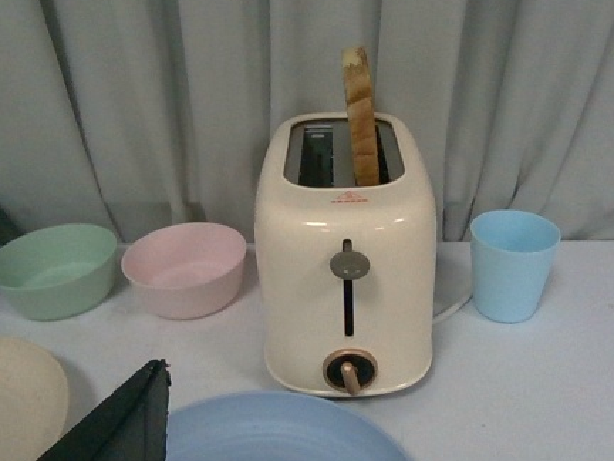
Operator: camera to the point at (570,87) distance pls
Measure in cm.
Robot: 50.3 cm.
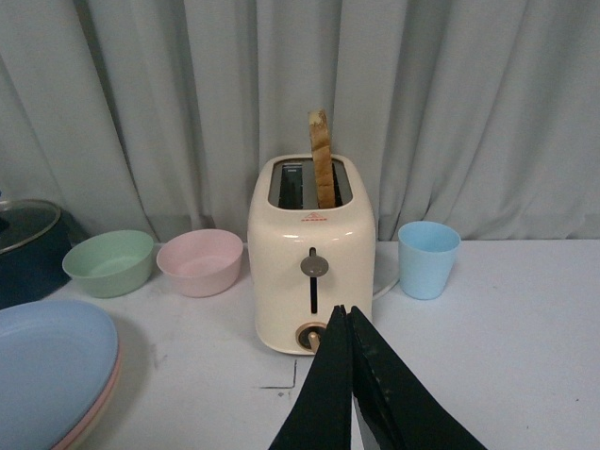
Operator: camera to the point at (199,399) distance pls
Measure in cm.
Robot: 37.1 cm.
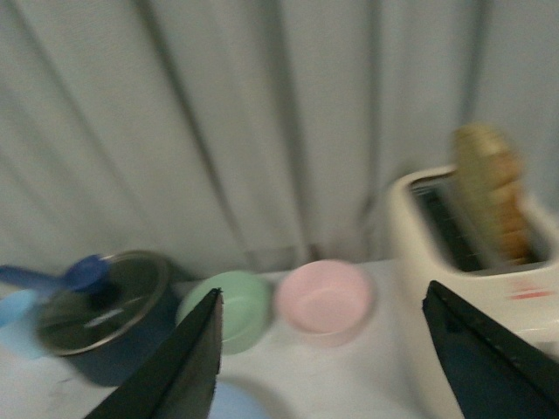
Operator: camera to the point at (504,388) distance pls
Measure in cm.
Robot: 6.7 cm.
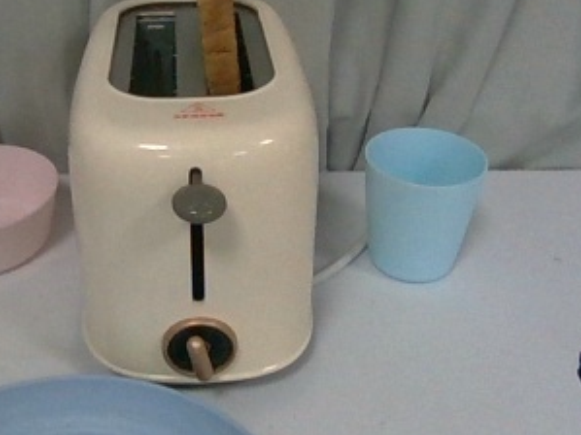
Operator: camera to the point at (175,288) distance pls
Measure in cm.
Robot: 38.9 cm.
